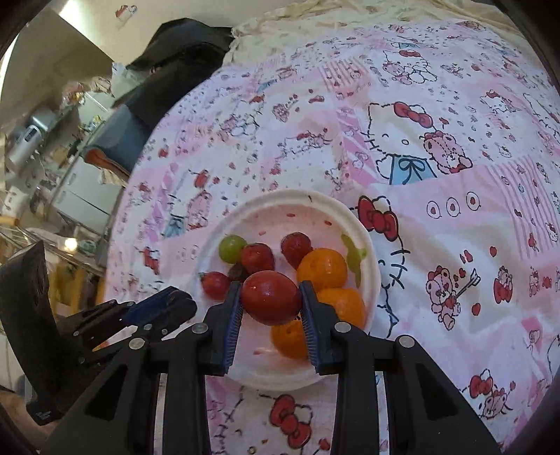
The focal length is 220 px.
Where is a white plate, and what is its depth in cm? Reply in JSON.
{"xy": [370, 276], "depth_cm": 15.6}
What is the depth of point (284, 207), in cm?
23.2
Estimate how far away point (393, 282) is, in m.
0.155
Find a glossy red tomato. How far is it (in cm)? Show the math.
Position in the image: (269, 296)
Endpoints: (242, 284), (298, 312)
Size in the image = sqrt((298 - 242)^2 + (312 - 284)^2) = 63 px
Real size: about 3.2 cm
Depth = focal length * real size / size in the image = 220 * 3.2 / 63 = 11.2 cm
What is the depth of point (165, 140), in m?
0.406
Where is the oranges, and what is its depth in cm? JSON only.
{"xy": [322, 267], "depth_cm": 16.6}
